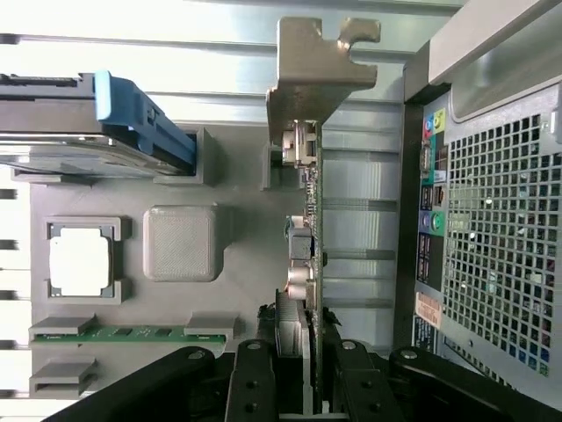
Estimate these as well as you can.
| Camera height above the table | 27 cm |
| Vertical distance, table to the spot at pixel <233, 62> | 0 cm |
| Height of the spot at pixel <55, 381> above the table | 2 cm |
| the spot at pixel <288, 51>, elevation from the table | 19 cm |
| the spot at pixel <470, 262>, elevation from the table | 8 cm |
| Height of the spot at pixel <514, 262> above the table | 12 cm |
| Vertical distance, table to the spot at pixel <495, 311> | 11 cm |
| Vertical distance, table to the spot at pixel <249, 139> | 0 cm |
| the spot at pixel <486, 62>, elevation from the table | 7 cm |
